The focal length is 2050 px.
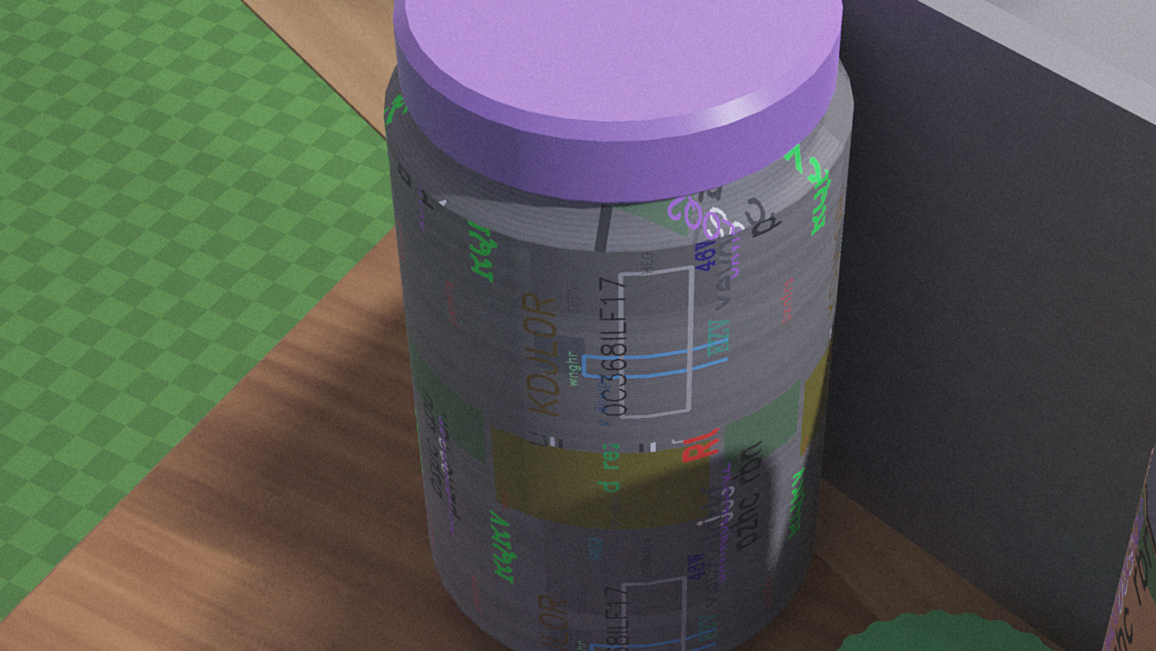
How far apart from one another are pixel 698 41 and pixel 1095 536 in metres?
0.118

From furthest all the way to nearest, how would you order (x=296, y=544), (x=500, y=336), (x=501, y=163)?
(x=296, y=544)
(x=500, y=336)
(x=501, y=163)

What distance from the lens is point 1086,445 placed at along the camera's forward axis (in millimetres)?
343

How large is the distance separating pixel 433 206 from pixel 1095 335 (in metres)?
0.108

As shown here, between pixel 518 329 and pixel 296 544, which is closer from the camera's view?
pixel 518 329

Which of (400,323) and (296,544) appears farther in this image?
(400,323)

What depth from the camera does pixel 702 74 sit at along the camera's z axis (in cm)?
29.4

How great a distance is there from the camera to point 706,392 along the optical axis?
320 millimetres

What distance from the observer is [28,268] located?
1.865 meters

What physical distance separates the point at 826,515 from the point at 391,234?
0.126 meters

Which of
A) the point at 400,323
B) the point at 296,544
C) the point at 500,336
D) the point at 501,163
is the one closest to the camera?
the point at 501,163

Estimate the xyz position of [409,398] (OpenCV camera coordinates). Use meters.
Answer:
(-0.035, 0.015, 0.428)

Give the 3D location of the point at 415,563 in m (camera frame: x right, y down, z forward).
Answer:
(-0.031, 0.046, 0.396)

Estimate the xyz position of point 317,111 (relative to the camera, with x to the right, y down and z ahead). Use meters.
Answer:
(-0.257, -0.211, 2.025)

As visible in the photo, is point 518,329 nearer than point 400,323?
Yes

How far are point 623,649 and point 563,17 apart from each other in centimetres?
11.7

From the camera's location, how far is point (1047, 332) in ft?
1.103

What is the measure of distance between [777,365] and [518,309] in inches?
1.76

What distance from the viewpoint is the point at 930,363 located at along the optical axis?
363 mm

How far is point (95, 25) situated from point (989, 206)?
1.920 m

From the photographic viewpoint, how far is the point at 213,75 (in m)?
2.073

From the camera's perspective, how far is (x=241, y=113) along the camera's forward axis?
202.6cm

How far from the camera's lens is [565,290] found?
0.304m
